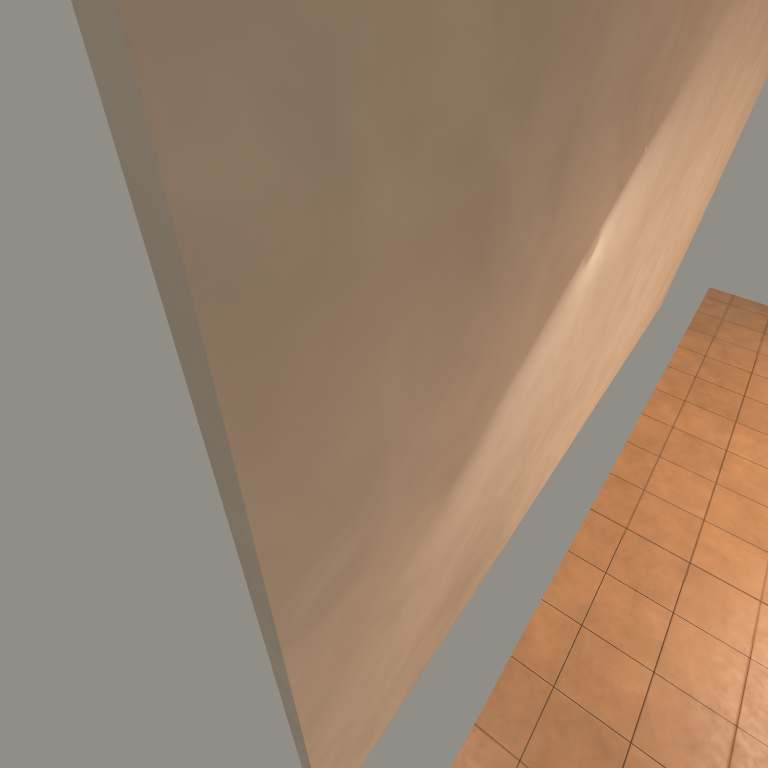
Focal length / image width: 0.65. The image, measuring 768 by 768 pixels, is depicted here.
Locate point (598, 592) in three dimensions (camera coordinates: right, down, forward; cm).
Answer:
(115.3, 112.1, 271.9)

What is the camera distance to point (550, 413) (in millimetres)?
2172

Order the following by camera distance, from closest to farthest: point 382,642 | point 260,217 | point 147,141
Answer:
point 147,141, point 260,217, point 382,642

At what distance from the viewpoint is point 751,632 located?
2.586m

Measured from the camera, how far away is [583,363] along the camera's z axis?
2.332 metres

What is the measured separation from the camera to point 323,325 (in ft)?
1.846

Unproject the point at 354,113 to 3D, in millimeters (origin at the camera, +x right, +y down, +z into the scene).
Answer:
(-27, -247, 461)

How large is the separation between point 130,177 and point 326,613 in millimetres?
850

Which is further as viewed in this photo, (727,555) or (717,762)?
(727,555)

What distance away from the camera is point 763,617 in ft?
8.683

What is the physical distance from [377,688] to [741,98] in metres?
3.591

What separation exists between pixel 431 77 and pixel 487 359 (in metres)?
0.663

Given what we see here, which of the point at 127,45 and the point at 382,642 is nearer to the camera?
the point at 127,45

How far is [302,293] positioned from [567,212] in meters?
0.836

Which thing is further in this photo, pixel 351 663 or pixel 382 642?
pixel 382 642

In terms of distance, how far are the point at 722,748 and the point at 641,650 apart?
45.0 cm

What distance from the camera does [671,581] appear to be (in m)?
2.780

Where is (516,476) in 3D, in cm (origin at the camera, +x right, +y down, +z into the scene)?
(56.5, 39.5, 215.7)

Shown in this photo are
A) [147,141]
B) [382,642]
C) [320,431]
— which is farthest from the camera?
[382,642]

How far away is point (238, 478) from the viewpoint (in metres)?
0.557

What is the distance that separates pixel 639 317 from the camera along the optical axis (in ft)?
11.865

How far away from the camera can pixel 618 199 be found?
58.04 inches

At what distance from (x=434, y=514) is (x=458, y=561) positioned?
68.9cm
